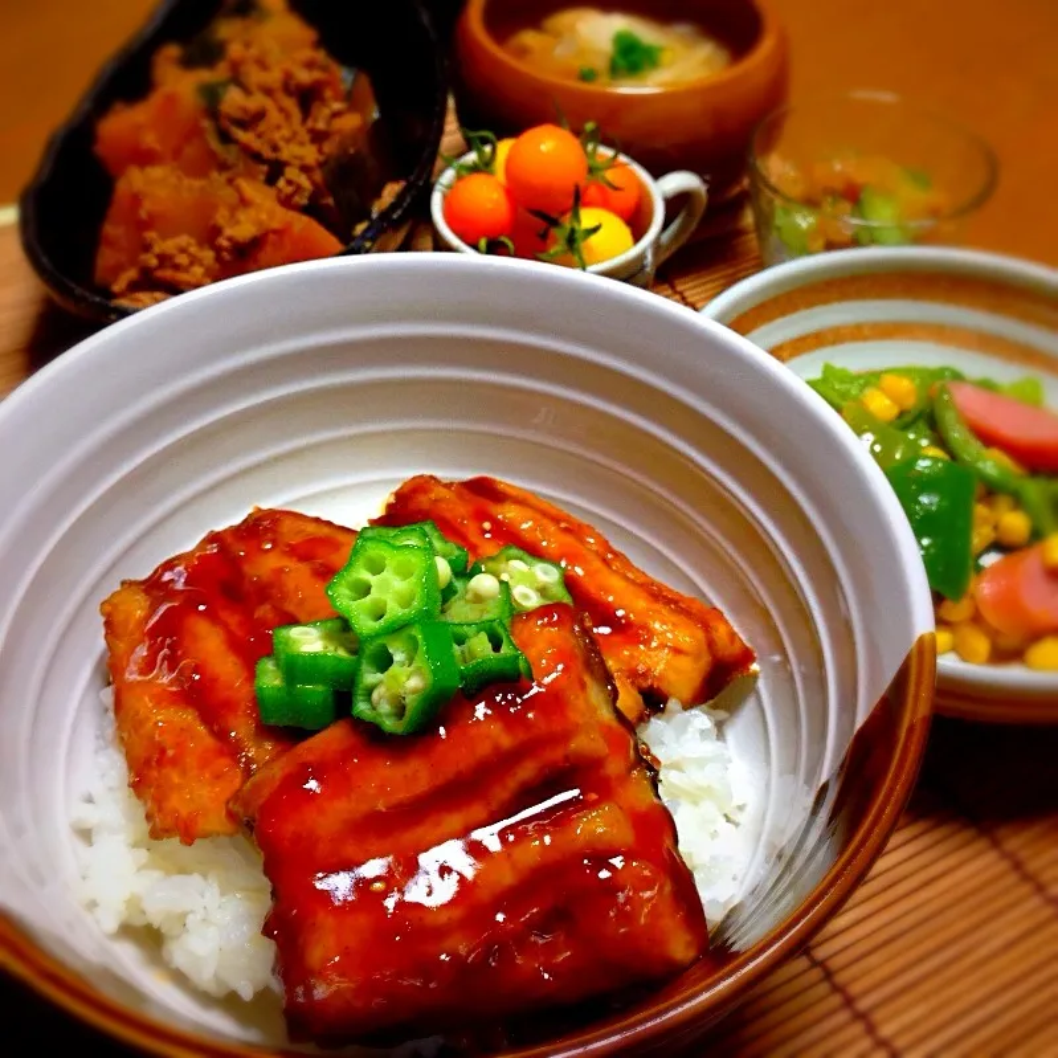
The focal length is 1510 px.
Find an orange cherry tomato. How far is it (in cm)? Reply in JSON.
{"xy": [546, 168], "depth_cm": 48.4}
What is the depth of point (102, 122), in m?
0.515
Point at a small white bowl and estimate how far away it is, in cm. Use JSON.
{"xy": [648, 241], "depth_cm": 48.0}
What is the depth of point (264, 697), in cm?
36.5
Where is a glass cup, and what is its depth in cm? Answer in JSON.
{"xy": [864, 176], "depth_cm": 54.4}
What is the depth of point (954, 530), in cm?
45.7
